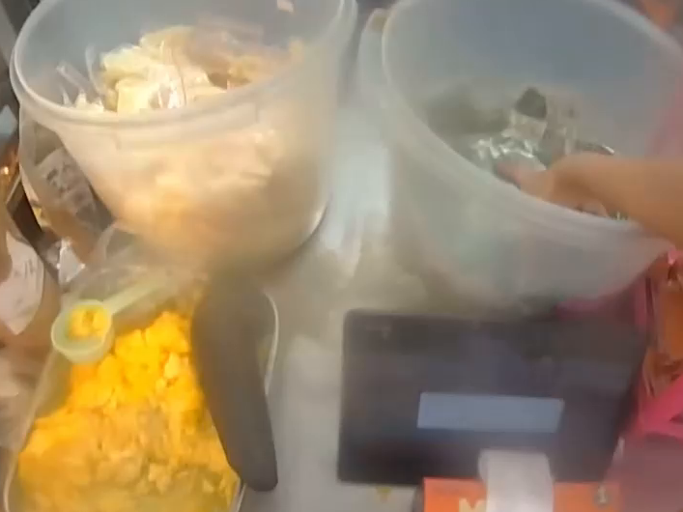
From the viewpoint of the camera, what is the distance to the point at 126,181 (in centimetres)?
51.6

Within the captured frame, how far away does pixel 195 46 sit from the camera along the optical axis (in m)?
0.620

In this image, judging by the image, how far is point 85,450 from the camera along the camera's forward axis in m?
0.484

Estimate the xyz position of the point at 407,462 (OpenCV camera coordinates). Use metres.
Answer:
(0.059, 0.174, 0.484)

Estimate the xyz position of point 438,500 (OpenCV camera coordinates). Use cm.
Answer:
(8.1, 19.0, 43.8)

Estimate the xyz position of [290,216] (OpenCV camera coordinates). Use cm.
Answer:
(-5.1, -4.0, 59.9)

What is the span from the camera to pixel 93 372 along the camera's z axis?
0.505m

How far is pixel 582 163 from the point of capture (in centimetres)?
39.0

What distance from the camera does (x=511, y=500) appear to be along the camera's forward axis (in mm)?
416

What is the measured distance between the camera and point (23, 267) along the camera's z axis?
1.550 ft

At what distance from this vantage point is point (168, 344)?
502mm

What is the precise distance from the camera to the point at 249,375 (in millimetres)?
465
